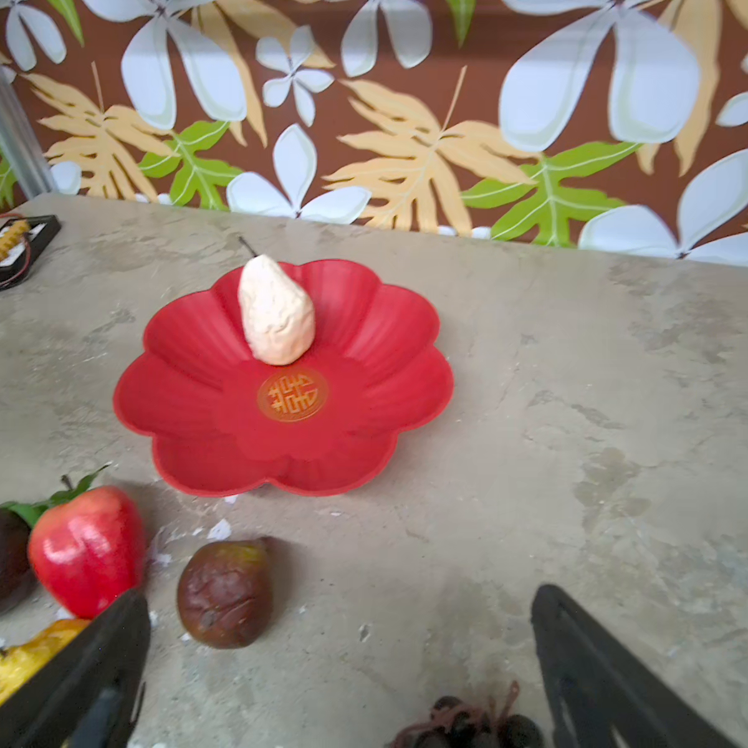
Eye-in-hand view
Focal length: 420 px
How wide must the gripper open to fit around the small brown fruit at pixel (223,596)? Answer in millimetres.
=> 50
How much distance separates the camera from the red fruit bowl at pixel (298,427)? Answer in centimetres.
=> 33.8
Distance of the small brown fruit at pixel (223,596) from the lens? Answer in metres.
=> 0.215
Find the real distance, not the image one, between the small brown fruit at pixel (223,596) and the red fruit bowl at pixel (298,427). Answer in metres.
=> 0.142
